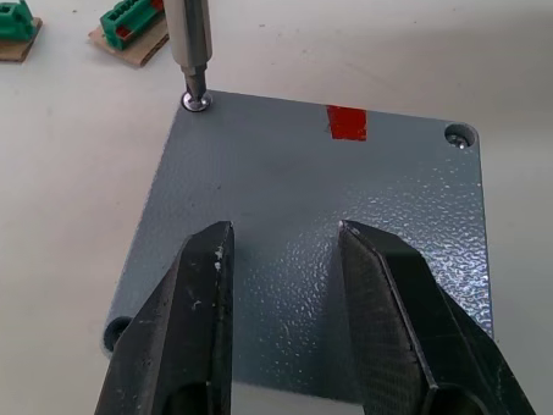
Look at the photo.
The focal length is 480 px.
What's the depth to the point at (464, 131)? 4.8 inches
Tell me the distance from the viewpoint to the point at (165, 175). 4.3 inches
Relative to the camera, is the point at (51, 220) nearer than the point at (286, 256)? No
